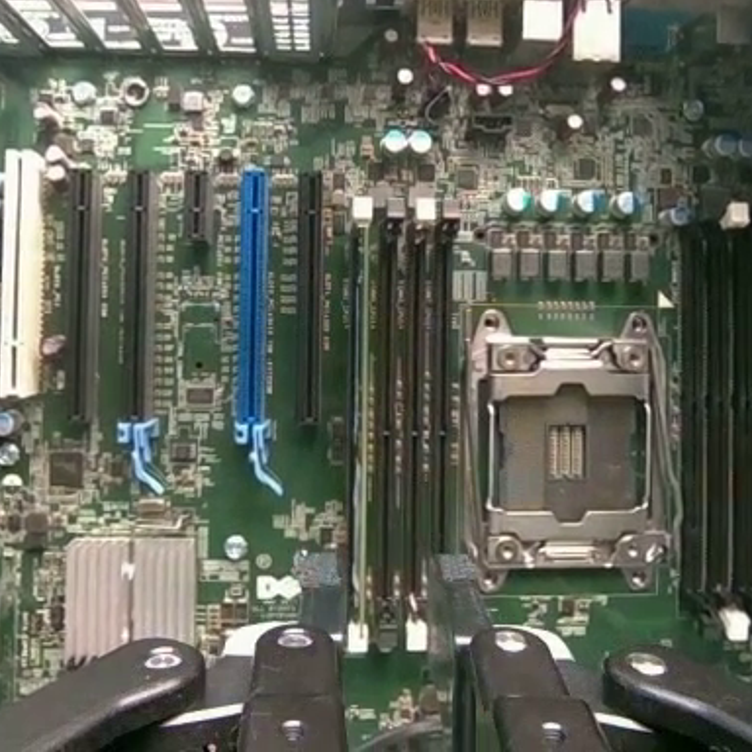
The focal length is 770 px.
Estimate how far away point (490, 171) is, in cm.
29.1
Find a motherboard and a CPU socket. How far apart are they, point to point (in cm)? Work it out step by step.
Motherboard: pixel (279, 316), depth ≈ 28.5 cm
CPU socket: pixel (557, 463), depth ≈ 28.6 cm
Gap across the image ≈ 11.6 cm
Depth gap = 28.6 − 28.5 = 0.1 cm
Total distance = √(gap across the image² + depth gap²) = √(11.6² + 0.1²) = 11.6 cm
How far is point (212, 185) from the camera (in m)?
0.282
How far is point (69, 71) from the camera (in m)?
0.285
